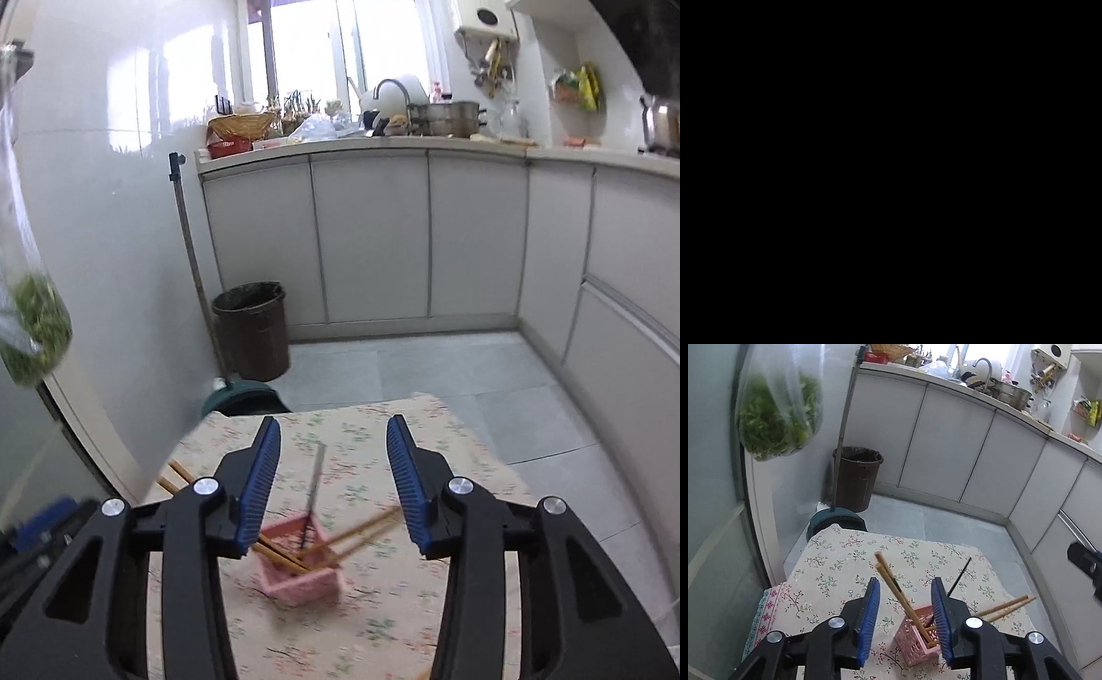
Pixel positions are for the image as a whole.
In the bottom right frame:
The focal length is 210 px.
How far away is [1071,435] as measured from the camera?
107.0 cm

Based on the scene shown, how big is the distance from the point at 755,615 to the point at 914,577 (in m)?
0.378

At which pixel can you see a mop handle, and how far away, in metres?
(843,424), 0.684 metres

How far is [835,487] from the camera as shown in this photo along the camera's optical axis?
832 millimetres

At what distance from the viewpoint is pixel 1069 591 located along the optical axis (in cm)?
63.8

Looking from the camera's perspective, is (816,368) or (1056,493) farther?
(1056,493)

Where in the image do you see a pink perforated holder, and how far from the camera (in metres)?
(917, 641), 0.254 metres

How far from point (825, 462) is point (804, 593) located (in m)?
0.777

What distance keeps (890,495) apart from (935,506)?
0.300 m

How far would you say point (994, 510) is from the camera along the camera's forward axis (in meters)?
1.313

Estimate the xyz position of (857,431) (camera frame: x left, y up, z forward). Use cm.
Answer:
(21.6, 45.9, 109.9)

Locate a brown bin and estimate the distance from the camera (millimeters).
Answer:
[857,478], 971 millimeters

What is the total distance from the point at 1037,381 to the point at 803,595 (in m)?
2.039

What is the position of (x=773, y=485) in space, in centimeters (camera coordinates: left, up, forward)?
(36.3, 8.8, 54.5)

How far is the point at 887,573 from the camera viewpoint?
0.823 feet

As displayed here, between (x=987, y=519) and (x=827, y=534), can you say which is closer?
(x=827, y=534)

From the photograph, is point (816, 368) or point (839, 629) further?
point (816, 368)

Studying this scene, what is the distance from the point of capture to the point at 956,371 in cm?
133.0

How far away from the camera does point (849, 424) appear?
42.52 inches

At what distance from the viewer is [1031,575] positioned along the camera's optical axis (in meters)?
0.973

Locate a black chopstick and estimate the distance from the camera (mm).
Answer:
(961, 574), 458 mm
